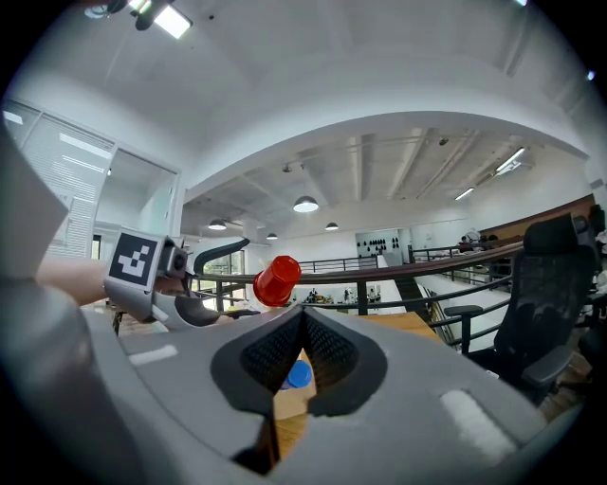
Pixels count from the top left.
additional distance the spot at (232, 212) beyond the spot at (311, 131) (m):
4.13
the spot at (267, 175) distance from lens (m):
3.77
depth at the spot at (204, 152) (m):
1.70
